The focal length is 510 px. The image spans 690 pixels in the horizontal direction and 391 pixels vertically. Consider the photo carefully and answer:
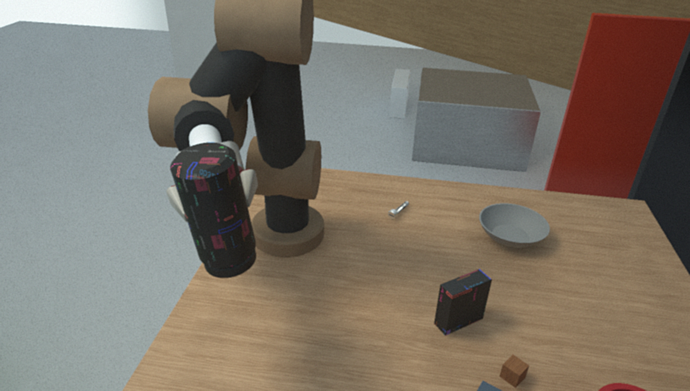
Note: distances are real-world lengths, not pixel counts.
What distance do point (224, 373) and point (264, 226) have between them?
0.978 ft

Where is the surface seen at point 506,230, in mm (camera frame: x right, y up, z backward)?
(313, -69, -998)

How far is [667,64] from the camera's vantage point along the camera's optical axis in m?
2.135

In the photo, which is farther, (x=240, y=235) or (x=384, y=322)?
(x=384, y=322)

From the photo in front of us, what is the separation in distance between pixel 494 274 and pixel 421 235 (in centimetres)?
15.8

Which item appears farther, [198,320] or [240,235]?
[198,320]

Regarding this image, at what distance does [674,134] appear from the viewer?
5.607ft

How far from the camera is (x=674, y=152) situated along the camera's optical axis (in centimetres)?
174.0

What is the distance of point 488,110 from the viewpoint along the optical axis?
9.275 feet

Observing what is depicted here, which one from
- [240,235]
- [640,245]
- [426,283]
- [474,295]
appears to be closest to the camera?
[240,235]

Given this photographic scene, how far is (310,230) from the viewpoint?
93.3 centimetres

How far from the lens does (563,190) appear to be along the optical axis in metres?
2.513

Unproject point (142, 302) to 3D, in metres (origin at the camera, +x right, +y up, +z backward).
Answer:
(-0.797, -0.422, -2.028)

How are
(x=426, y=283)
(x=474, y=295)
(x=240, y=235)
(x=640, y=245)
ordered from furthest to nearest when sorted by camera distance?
(x=640, y=245) > (x=426, y=283) > (x=474, y=295) > (x=240, y=235)

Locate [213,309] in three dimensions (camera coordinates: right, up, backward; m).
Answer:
(-0.206, -0.180, -0.808)

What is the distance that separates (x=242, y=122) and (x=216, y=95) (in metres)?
0.080

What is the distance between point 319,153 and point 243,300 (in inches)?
11.04

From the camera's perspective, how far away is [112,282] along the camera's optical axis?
2.122m

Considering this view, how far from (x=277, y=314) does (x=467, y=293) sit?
0.291 m

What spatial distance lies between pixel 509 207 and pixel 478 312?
1.009 feet

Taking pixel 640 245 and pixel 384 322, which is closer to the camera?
pixel 384 322

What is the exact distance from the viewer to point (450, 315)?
0.752 m

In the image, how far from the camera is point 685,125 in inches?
66.43
